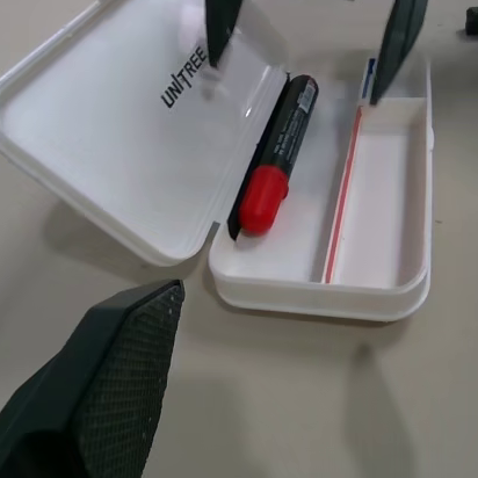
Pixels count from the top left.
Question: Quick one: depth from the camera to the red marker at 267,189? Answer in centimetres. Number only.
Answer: 21.1

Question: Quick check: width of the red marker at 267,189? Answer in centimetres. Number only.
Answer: 1.6

